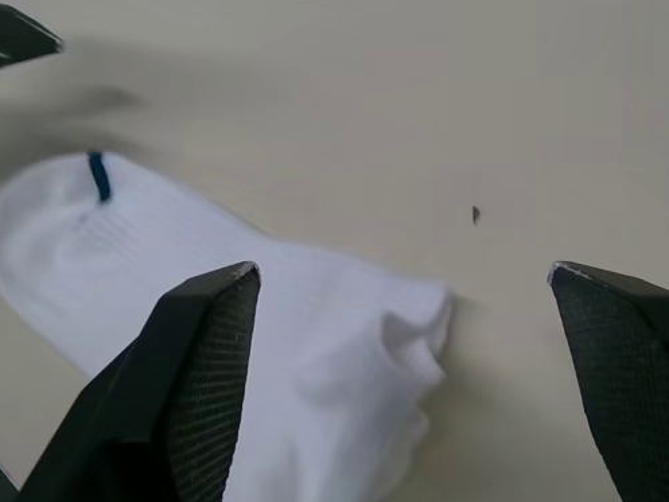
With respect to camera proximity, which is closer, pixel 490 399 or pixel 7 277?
pixel 490 399

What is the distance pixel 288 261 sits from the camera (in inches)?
7.73

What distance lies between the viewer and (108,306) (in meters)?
0.219

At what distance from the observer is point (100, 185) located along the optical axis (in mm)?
255

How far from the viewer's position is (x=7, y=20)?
24.8 cm

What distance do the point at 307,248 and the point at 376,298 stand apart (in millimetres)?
37

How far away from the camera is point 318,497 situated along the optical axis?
0.148 metres

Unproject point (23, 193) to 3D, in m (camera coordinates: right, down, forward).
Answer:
(-0.158, -0.030, 0.275)

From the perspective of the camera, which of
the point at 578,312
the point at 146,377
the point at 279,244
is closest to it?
the point at 146,377

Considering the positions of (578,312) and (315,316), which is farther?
(315,316)

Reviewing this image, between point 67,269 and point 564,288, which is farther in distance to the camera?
point 67,269

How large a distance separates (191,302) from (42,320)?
0.187m

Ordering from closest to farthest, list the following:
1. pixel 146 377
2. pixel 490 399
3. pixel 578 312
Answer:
1. pixel 146 377
2. pixel 578 312
3. pixel 490 399

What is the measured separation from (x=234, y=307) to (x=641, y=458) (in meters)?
0.065

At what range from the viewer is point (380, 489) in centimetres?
14.4

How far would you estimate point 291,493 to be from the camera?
5.93 inches

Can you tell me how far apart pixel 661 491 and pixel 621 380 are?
1.5 centimetres

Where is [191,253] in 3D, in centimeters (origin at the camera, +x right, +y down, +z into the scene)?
(-5.7, 0.1, 21.5)

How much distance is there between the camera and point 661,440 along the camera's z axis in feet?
0.218

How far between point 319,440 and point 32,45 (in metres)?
0.231

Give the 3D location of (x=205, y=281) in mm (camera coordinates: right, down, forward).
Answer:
(-21, 5, 90)

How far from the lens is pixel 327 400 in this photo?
0.156 metres

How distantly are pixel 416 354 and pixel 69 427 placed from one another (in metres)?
0.110
